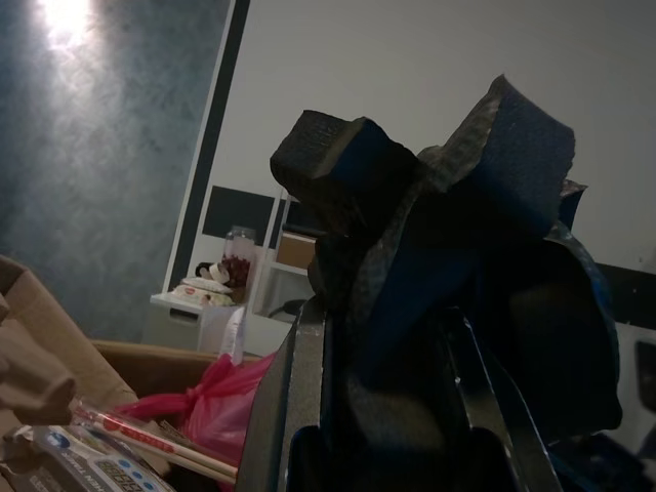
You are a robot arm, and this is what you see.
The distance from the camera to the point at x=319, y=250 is 92 mm.
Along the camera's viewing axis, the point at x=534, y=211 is 72 mm out.
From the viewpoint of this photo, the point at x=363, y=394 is 78 mm away.
